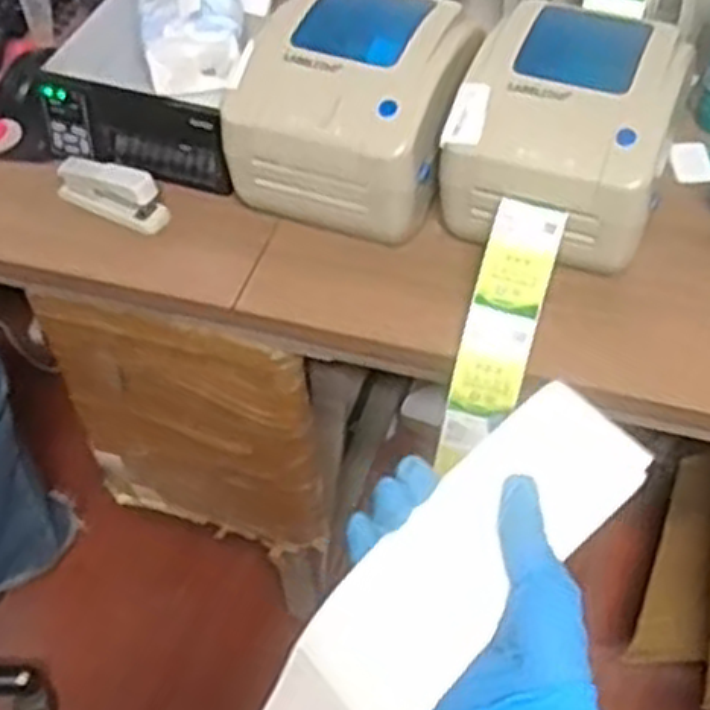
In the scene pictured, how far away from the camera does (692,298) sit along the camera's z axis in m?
1.02

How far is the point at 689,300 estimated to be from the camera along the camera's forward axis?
102.5 cm

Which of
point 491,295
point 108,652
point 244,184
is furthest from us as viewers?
point 108,652

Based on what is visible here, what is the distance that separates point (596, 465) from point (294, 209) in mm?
628

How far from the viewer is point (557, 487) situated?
1.655 feet

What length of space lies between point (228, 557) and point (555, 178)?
100.1 centimetres

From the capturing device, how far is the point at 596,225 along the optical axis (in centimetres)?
97.2

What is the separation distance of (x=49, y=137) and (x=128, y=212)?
5.89 inches

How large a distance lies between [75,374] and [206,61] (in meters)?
0.45

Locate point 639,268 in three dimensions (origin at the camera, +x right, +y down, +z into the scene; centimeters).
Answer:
(28.7, -8.7, 105.0)

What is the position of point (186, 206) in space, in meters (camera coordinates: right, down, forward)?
(-0.178, -0.157, 1.130)

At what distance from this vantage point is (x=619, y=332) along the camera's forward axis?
101.0cm

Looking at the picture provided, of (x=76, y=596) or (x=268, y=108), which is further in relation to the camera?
(x=76, y=596)

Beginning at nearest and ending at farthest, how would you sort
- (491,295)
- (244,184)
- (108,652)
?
(491,295) < (244,184) < (108,652)

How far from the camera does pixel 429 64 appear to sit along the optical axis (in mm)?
1006

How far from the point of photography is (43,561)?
67.96 inches

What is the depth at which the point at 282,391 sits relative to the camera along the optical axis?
1170mm

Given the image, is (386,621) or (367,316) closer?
(386,621)

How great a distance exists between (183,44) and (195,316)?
0.27 meters

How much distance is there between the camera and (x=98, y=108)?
116.2cm

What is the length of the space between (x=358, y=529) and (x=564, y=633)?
0.350ft

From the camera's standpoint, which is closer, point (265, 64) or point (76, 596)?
point (265, 64)

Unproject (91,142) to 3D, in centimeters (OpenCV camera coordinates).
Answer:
(-28.7, -23.2, 117.1)
